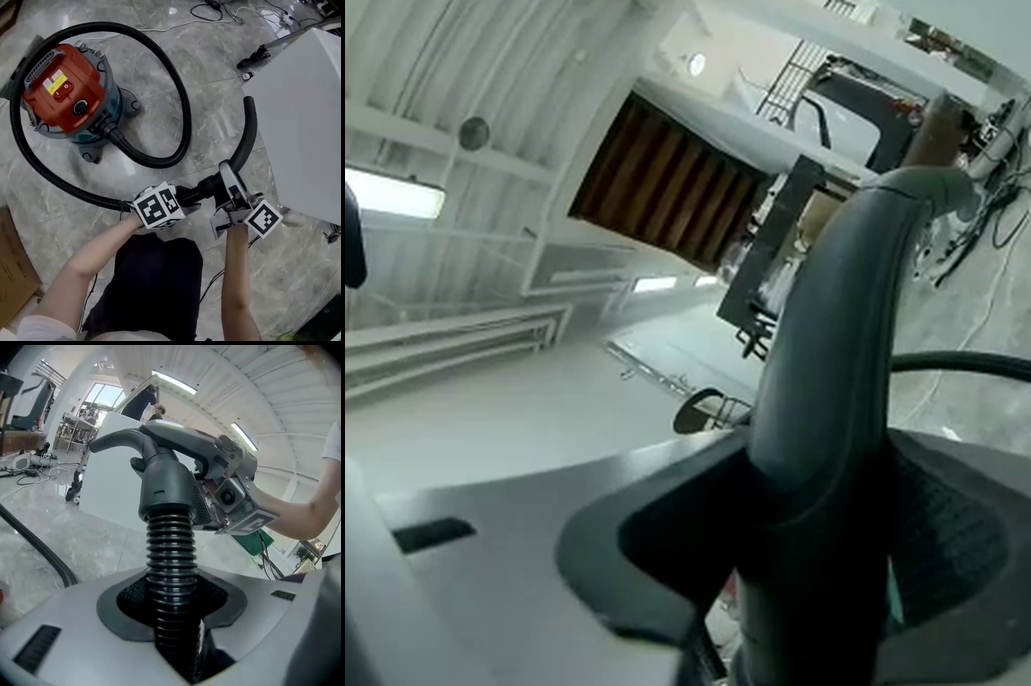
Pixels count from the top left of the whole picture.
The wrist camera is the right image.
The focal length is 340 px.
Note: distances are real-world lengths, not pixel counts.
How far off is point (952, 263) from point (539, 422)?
9.818 feet

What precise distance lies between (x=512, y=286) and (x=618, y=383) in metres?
1.388

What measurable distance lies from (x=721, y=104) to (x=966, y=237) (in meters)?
2.210

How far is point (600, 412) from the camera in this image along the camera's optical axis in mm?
3296

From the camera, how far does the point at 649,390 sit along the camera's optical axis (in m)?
3.929

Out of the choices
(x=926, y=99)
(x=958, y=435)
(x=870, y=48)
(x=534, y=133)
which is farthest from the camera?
(x=534, y=133)

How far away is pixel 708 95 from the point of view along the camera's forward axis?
2.313 meters

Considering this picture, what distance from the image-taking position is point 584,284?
12.514 ft

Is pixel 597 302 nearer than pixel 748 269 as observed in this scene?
No

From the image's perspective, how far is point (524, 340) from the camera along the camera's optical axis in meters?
3.415

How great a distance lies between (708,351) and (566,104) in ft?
12.147

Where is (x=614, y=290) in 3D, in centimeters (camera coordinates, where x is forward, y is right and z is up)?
(448.8, -94.7, 62.6)

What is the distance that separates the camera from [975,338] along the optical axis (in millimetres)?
663

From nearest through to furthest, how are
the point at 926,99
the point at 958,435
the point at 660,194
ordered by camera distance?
the point at 958,435 < the point at 926,99 < the point at 660,194

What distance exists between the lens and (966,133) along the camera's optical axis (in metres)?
0.798

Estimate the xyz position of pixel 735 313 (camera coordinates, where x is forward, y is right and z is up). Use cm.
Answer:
(188.2, 25.1, 15.5)

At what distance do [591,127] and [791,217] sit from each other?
1.978m

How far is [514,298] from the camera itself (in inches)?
126.31

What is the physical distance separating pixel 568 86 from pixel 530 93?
1.147 feet

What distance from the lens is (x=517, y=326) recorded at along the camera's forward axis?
3.162 metres

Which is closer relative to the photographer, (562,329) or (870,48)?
(870,48)

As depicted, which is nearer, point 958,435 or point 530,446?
point 958,435

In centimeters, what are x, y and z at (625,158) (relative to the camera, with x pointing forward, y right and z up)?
(313.3, -70.4, 172.3)
